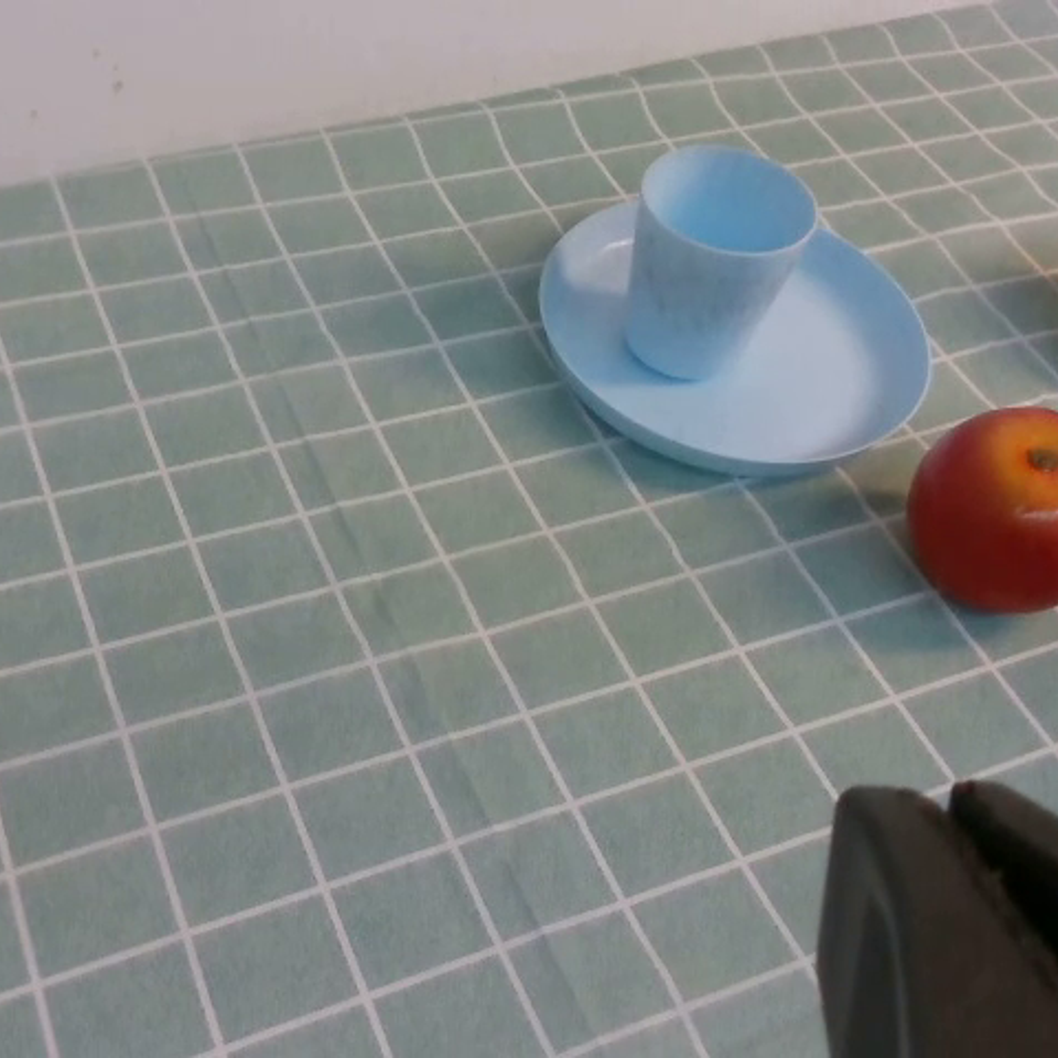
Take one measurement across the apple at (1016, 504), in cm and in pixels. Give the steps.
Actual size: about 8.1 cm
Opposite edges: (1016, 408), (1016, 611)
Size in the image = 611 - 408 = 203 px
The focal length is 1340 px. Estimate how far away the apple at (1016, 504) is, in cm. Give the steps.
Distance = focal length * actual size / size in the image = 1340 * 8.1 / 203 = 53.5 cm
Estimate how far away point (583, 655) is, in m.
0.528
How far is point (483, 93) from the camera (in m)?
0.756
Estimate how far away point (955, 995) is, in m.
0.081
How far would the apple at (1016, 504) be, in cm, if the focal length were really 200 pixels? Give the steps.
Distance = focal length * actual size / size in the image = 200 * 8.1 / 203 = 8.0 cm
